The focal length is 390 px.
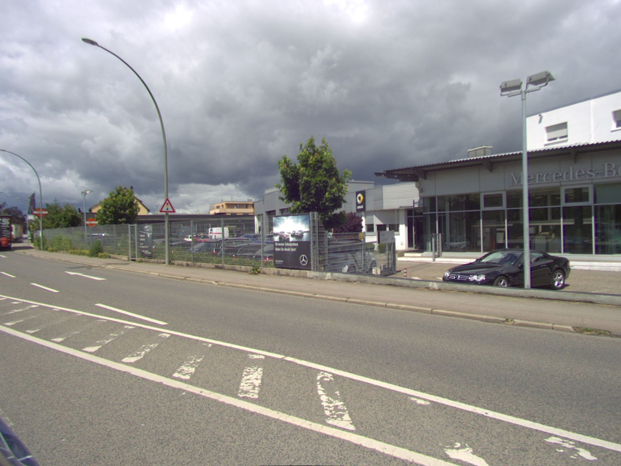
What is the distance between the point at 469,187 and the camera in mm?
21163

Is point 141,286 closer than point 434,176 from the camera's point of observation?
Yes

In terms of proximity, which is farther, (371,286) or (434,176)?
(434,176)

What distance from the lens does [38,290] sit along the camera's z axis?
11095 mm

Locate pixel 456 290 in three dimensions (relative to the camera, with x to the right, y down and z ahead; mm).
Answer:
(3571, 1365, 9564)

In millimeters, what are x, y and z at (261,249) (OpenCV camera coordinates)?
(-1807, 604, 14342)

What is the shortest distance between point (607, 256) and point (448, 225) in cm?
937

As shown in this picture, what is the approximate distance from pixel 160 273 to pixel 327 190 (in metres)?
7.67

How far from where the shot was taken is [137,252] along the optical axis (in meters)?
22.6

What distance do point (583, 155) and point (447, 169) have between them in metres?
6.10

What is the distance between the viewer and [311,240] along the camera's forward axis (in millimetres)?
12711

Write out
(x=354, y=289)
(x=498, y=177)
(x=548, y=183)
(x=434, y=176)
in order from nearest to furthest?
(x=354, y=289) → (x=548, y=183) → (x=498, y=177) → (x=434, y=176)

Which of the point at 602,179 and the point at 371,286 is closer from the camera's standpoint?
the point at 371,286

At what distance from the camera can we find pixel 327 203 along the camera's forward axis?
14.7 metres

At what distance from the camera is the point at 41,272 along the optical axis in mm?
17414

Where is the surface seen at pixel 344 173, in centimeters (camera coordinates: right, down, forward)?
(136, -232, 1556)

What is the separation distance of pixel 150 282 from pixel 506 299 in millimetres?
11303

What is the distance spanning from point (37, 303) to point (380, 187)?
78.1 feet

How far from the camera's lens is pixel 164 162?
1890 cm

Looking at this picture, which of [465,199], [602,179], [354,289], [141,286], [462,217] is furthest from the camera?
[462,217]

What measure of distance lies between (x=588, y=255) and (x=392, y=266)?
30.0ft

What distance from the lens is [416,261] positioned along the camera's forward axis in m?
22.0

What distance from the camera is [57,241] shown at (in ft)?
115
